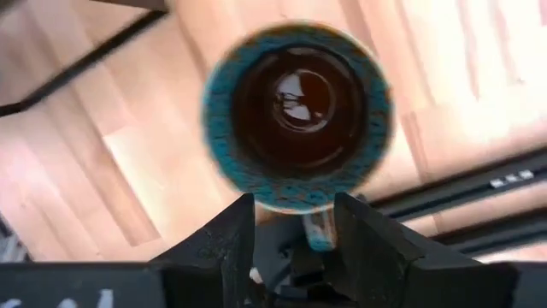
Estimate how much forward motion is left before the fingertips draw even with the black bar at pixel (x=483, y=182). 12 cm
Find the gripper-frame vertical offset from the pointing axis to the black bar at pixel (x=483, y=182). down 5 cm
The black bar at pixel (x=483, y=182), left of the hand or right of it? right
